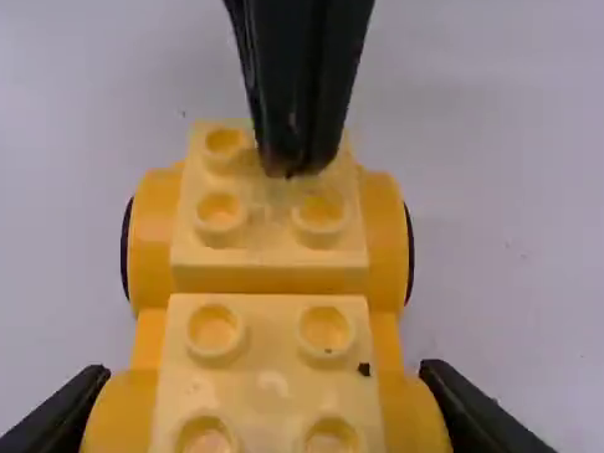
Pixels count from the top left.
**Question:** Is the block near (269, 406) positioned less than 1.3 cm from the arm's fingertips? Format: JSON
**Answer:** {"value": false}

